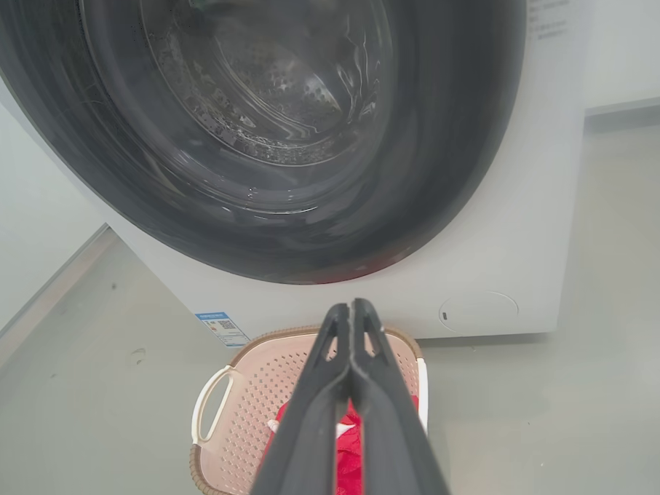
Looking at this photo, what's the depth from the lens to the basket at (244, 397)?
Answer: Around 491 mm.
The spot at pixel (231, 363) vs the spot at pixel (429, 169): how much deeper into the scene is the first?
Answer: Around 174 mm.
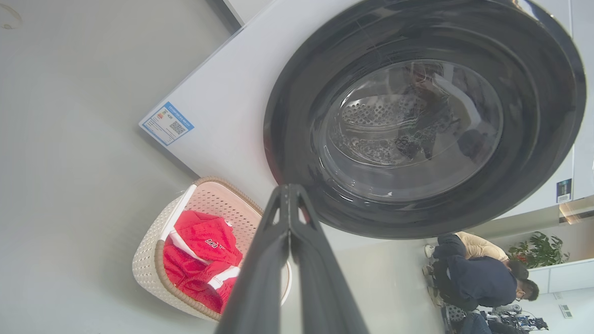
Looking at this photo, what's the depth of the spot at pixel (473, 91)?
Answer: Around 376 mm.
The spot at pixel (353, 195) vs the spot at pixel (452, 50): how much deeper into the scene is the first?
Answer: Around 217 mm.
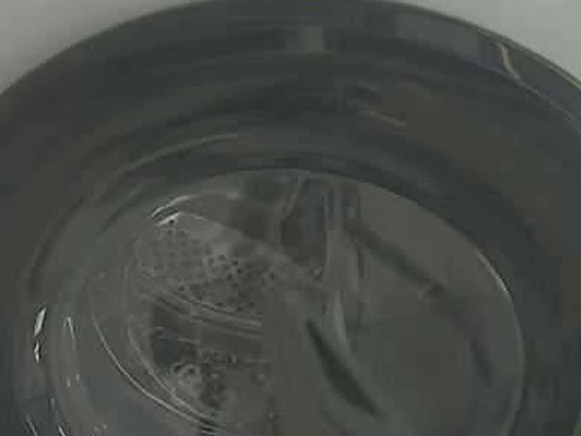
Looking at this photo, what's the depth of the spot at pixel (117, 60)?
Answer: Around 369 mm.
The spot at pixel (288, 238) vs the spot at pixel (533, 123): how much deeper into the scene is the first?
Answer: Around 86 mm.
